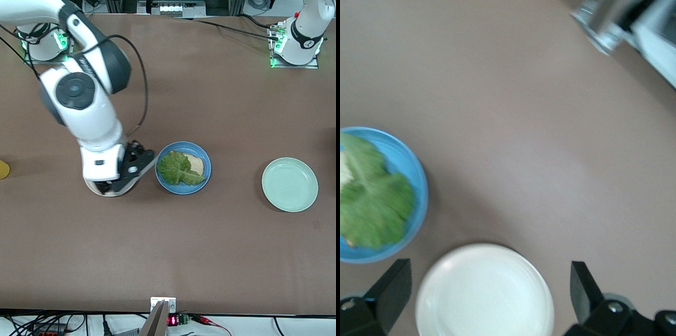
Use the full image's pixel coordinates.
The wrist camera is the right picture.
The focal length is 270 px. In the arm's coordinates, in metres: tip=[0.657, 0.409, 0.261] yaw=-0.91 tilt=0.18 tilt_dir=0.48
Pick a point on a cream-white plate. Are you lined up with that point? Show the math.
Cream-white plate: pixel (485, 308)
Where the gripper would land: (497, 218)
Error right in the image ≈ -0.020 m
Error up in the image ≈ -0.138 m
Image right, in the arm's axes = (cos(yaw), sin(yaw)) = (cos(-0.91), sin(-0.91)) = (0.614, -0.790)
Image up, in the arm's axes = (-sin(yaw), cos(yaw)) = (0.790, 0.614)
Move = error right × image right + error up × image up = -0.020 × (0.614, -0.790) + (-0.138) × (0.790, 0.614) = (-0.121, -0.069) m
Goal = tip + move = (0.657, 0.409) + (-0.121, -0.069) = (0.536, 0.340) m
Length of the move = √((-0.121)² + (-0.069)²) = 0.139 m
Lined up (within 0.02 m)? 0.139 ≥ 0.02, so no
